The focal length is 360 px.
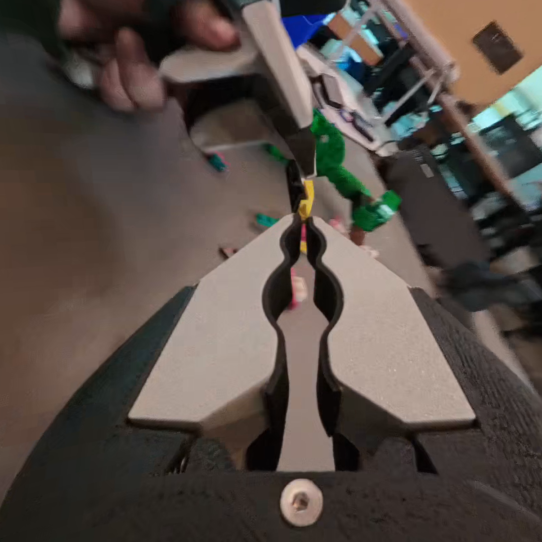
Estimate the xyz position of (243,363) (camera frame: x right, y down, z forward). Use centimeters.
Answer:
(-0.5, 1.9, 7.7)

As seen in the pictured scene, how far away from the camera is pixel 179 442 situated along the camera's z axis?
6.5cm

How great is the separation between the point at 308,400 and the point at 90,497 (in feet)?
0.593

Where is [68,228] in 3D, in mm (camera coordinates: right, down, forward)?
(-95, -21, 183)

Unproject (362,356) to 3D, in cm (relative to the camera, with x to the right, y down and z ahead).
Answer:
(2.0, 1.8, 7.6)

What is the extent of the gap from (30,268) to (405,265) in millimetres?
386

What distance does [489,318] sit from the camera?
55.4cm

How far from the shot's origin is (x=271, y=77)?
15.7 centimetres

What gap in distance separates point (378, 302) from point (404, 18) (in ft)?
1.952

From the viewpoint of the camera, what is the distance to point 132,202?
215 millimetres

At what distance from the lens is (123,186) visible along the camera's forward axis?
218 mm

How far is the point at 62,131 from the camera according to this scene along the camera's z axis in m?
0.210

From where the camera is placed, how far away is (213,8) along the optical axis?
16.5 centimetres

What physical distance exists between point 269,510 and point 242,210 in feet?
0.796

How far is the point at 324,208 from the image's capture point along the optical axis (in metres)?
0.371

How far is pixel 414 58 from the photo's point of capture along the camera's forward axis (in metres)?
1.928
